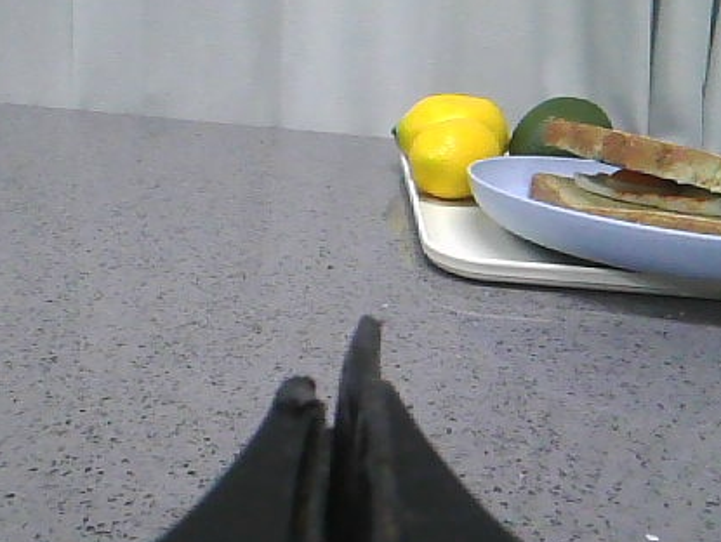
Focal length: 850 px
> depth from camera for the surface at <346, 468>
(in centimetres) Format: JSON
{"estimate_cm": 10.6}
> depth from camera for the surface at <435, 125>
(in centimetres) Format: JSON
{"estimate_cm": 61.2}
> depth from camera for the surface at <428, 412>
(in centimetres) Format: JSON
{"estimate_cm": 32.9}
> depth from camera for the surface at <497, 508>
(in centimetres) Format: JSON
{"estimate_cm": 28.0}
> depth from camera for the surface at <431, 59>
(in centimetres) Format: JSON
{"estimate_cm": 77.0}
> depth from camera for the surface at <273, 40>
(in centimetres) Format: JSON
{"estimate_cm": 75.7}
